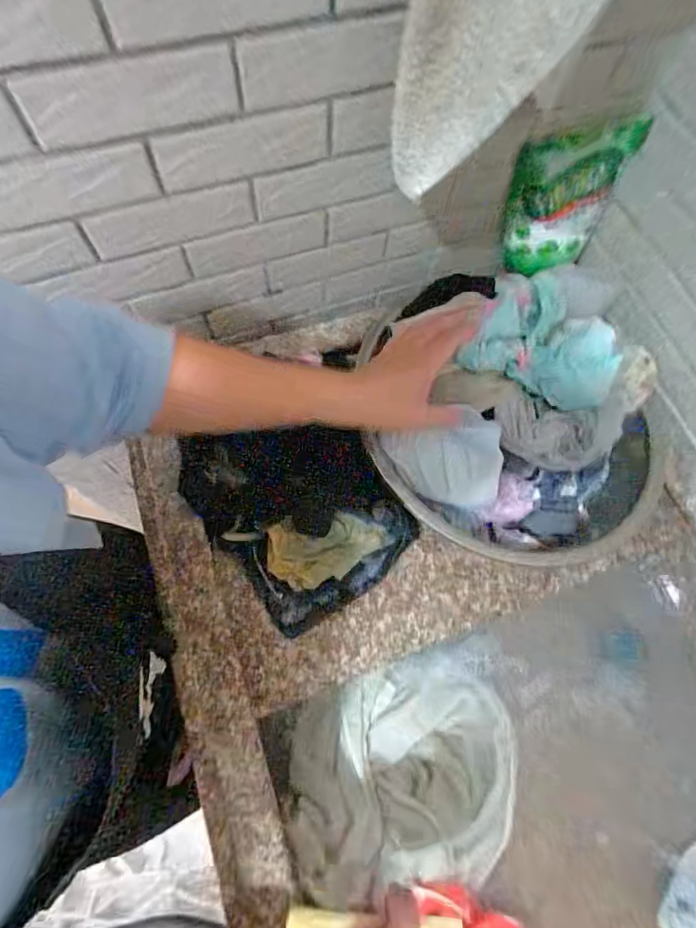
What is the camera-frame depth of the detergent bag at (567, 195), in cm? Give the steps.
Opposite edges: (615, 120), (527, 276)
True span across the line of sight ≈ 22.0 cm
Apparent span = sqrt((615 - 527)^2 + (276 - 120)^2) = 179 px
Focal length ≈ 450 px
Distance from the camera = focal length * true span / apparent span = 450 * 22.0 / 179 = 55.3 cm
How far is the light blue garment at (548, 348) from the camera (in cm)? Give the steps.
Opposite edges: (486, 314), (619, 369)
True span across the line of sight ≈ 14.5 cm
Apparent span = sqrt((619 - 486)^2 + (369 - 314)^2) = 144 px
Distance from the camera = focal length * true span / apparent span = 450 * 14.5 / 144 = 45.3 cm
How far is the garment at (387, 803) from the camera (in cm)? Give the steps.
Opposite edges: (374, 670), (373, 906)
True span across the line of sight ≈ 27.9 cm
Apparent span = sqrt((374 - 373)^2 + (906 - 670)^2) = 236 px
Distance from the camera = focal length * true span / apparent span = 450 * 27.9 / 236 = 53.2 cm
